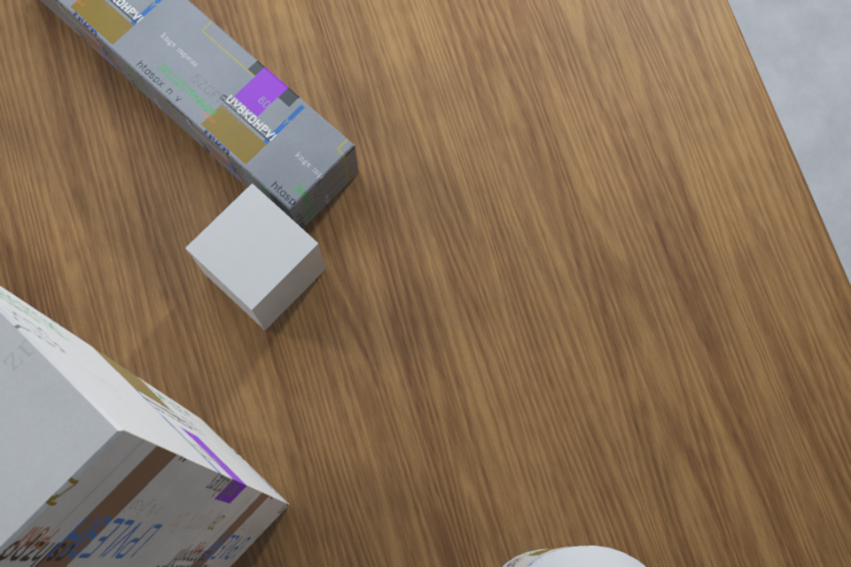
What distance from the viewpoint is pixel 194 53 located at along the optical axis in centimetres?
51.0

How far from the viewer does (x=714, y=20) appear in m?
0.559

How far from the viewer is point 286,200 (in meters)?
0.490

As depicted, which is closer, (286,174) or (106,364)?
(106,364)

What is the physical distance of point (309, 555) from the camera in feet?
1.588

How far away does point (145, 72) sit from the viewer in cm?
50.7

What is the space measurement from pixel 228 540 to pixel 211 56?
236 millimetres

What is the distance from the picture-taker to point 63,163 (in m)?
0.534

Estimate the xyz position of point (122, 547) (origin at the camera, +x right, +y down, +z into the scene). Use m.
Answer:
(-0.084, 0.073, 0.285)

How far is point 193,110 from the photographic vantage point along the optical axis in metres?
0.502

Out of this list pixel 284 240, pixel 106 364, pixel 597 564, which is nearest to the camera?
pixel 106 364

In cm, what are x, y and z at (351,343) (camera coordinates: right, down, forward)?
(-3.7, 3.0, 51.1)

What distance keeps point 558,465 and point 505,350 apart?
0.061 m

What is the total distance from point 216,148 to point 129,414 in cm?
27.9

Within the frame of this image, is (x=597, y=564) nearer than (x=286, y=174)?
Yes

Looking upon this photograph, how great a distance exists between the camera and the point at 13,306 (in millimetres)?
238

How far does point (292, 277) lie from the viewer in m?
0.484

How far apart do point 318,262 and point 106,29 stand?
0.158 m

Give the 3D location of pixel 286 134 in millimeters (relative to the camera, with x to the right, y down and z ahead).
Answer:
(-67, -72, 499)

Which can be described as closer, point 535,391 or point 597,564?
point 597,564

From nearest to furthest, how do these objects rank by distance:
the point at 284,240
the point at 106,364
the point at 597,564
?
1. the point at 106,364
2. the point at 597,564
3. the point at 284,240

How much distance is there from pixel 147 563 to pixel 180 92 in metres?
0.257

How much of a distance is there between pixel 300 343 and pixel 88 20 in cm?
19.3
